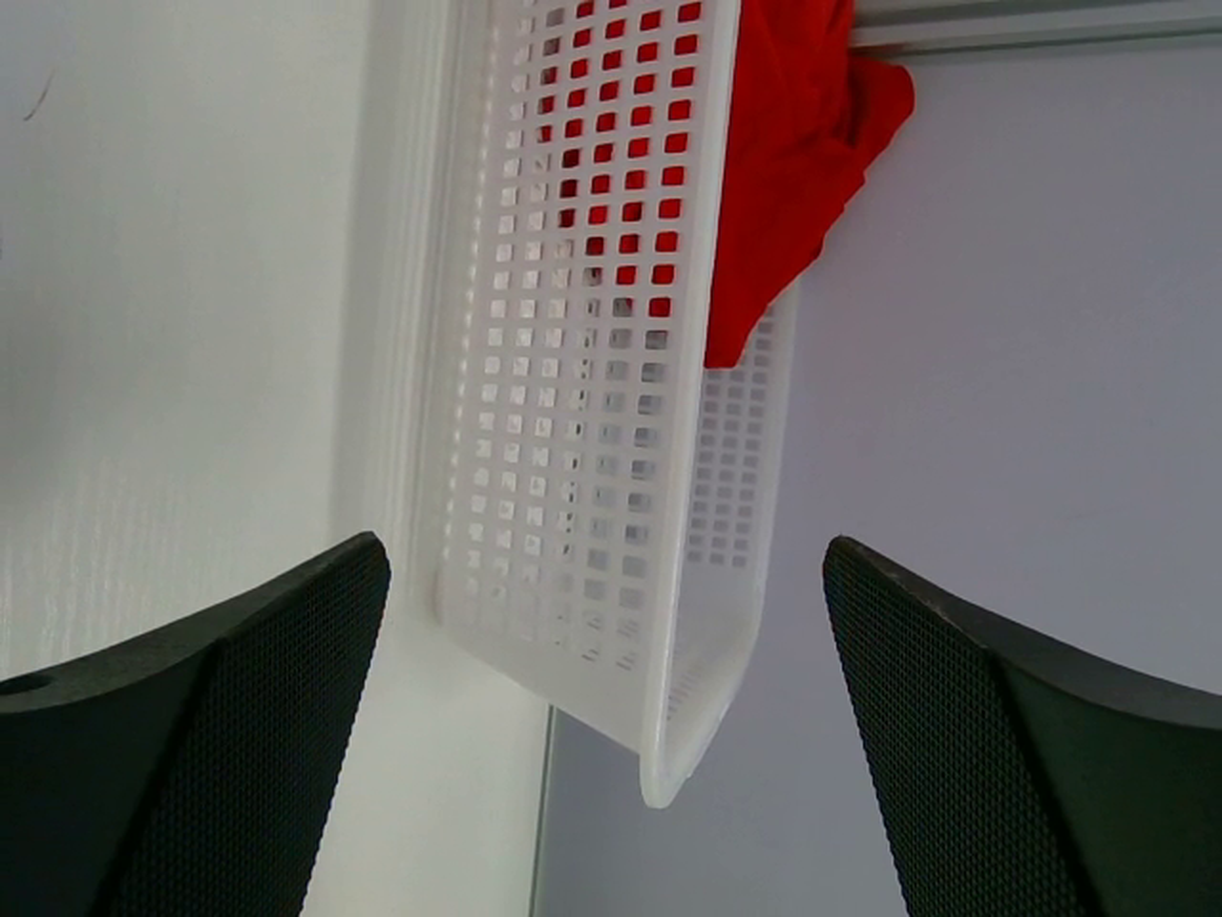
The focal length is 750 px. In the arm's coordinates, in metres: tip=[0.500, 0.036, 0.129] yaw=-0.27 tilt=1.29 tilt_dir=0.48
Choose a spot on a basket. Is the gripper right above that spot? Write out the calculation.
Basket: at (608, 514)
Spot straight below the gripper: (197, 498)
Offset right in the image ≈ 0.088 m
Offset up in the image ≈ -0.016 m
Image right, in the arm's axes = (cos(yaw), sin(yaw)) = (cos(-0.27), sin(-0.27)) = (0.964, -0.267)
Image up, in the arm's axes = (-sin(yaw), cos(yaw)) = (0.267, 0.964)
Move = offset right × image right + offset up × image up = 0.088 × (0.964, -0.267) + (-0.016) × (0.267, 0.964) = (0.081, -0.039) m
New position = tip + move = (0.500, 0.036) + (0.081, -0.039) = (0.581, -0.003) m
Length of the move = √(0.081² + (-0.039)²) = 0.090 m
Lined up (within 0.02 m)? 0.090 ≥ 0.02, so no
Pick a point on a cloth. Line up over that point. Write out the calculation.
Cloth: at (816, 109)
Spot straight below the gripper: (197, 498)
Offset right in the image ≈ 0.298 m
Offset up in the image ≈ 0.161 m
Image right, in the arm's axes = (cos(yaw), sin(yaw)) = (cos(-0.27), sin(-0.27)) = (0.964, -0.267)
Image up, in the arm's axes = (-sin(yaw), cos(yaw)) = (0.267, 0.964)
Move = offset right × image right + offset up × image up = 0.298 × (0.964, -0.267) + 0.161 × (0.267, 0.964) = (0.330, 0.076) m
New position = tip + move = (0.500, 0.036) + (0.330, 0.076) = (0.830, 0.112) m
Length of the move = √(0.330² + 0.076²) = 0.339 m
Lined up to begin with (within 0.02 m)? 0.339 ≥ 0.02, so no
